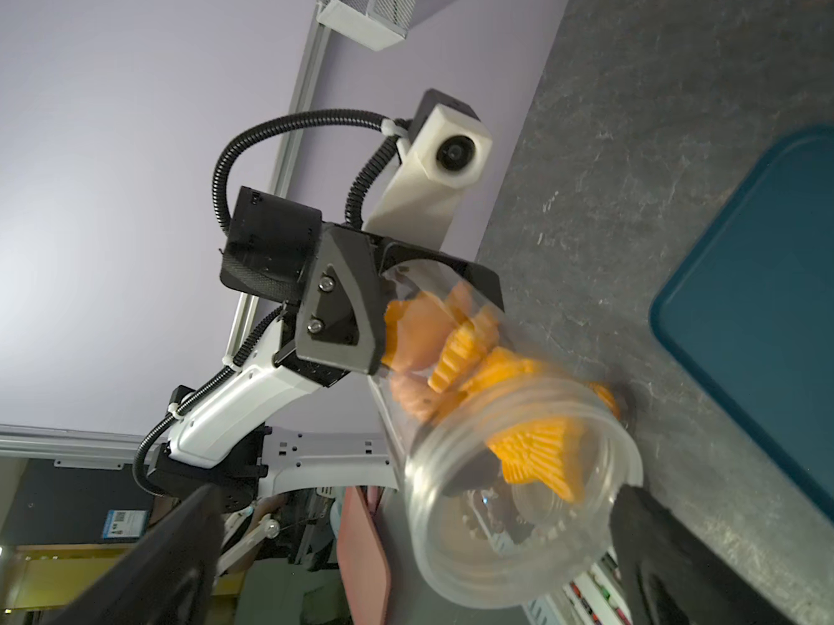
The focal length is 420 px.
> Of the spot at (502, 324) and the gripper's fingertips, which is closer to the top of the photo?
the spot at (502, 324)
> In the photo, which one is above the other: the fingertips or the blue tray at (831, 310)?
the blue tray at (831, 310)
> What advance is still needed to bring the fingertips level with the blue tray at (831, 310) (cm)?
21.5 centimetres
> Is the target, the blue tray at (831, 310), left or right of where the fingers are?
right
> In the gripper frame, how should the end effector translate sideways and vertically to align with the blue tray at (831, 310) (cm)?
31.4 centimetres to the right, 7.7 centimetres down
